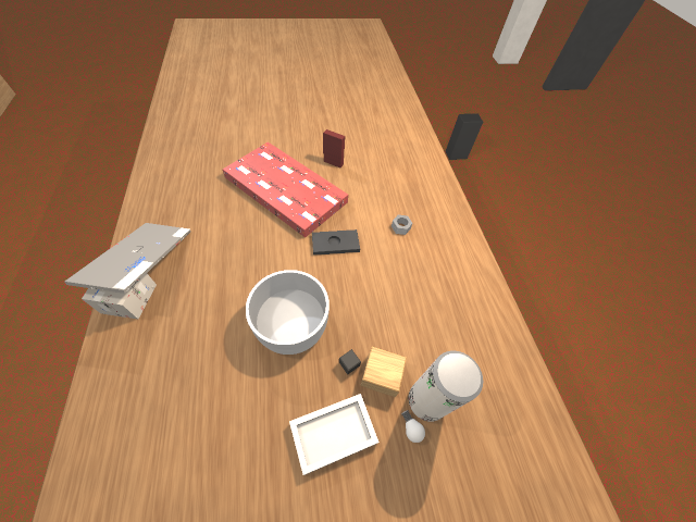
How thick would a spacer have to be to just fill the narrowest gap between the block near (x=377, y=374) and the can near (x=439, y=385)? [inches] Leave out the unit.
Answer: 0.7
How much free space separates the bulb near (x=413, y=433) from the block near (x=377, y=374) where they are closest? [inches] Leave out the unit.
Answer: 0.9
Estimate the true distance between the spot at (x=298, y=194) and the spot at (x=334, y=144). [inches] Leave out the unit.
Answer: 5.2
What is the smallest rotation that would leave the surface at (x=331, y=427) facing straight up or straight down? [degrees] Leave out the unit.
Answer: 0
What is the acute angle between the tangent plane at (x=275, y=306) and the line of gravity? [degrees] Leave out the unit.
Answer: 90
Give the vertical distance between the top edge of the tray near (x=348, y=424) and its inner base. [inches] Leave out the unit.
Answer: 0.3
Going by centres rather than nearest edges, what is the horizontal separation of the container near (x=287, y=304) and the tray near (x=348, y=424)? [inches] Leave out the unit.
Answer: 6.7
